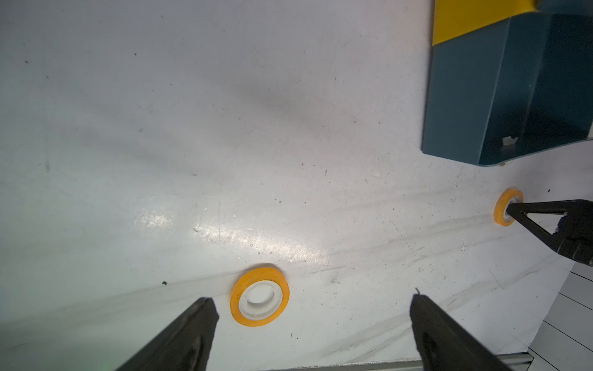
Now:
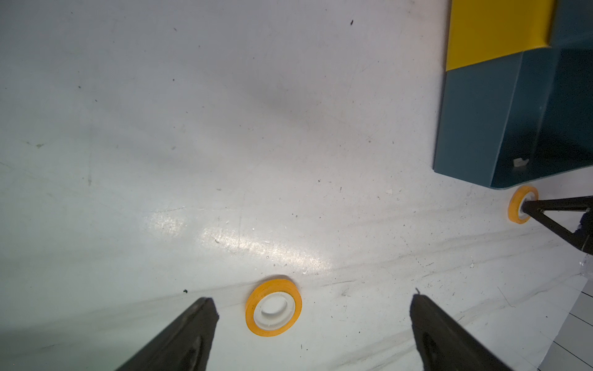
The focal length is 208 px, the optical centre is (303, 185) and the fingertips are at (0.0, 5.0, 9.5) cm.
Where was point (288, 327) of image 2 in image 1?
[276, 316]
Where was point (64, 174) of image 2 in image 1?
[16, 161]
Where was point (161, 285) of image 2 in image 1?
[138, 277]
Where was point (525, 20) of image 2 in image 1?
out of view
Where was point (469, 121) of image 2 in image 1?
[457, 97]
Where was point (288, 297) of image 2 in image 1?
[275, 286]
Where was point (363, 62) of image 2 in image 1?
[345, 37]
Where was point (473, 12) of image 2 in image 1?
out of view
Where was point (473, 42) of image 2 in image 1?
[459, 12]
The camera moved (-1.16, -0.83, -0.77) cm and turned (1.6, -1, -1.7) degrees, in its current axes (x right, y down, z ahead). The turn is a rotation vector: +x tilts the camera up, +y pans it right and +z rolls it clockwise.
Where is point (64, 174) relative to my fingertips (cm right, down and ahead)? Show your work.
In image 1: (16, 161)
Lens distortion: small
Corrected for the turn = (16, 161) rotated by (-1.6, 1, 1.7) degrees = (28, 159)
Shift in x = 28 - 64 = -36 px
Pixels from centre = 28 - 303 = -275 px
Depth = (focal length * move right - pixels from centre * move ahead) / shift = (208 * (-1.16) - (-275) * (-0.77)) / (-36) = (-241.28 - 211.75) / (-36) = -453.03 / (-36) = 12.6 cm
Right of the camera = (x - centre x) * depth / focal length = (64 - 303) * 12.6 / 208 = -14.5 cm
Down from the camera = (y - centre y) * depth / focal length = (174 - 185) * 12.6 / 208 = -0.7 cm
Offset = (right, down, depth) - fingertips = (-14.5, -0.7, 12.6) - (0.0, 5.0, 9.5) = (-14.5, -5.7, 3.1) cm
If I closed now, would that point be between the fingertips? no
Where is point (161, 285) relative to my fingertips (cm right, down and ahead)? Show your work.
In image 1: (138, 277)
Lens distortion: small
Corrected for the turn = (138, 277) rotated by (-1.6, 1, 1.7) degrees = (139, 278)
Shift in x = 139 - 161 = -22 px
Pixels from centre = 139 - 303 = -164 px
Depth = (focal length * move right - pixels from centre * move ahead) / shift = (208 * (-1.16) - (-164) * (-0.77)) / (-22) = (-241.28 - 126.28) / (-22) = -367.56 / (-22) = 16.7 cm
Right of the camera: about -11.5 cm
Down from the camera: about 7.5 cm
Offset = (right, down, depth) - fingertips = (-11.5, 7.5, 16.7) - (0.0, 5.0, 9.5) = (-11.5, 2.5, 7.2) cm
If I closed now, would that point be between the fingertips? no
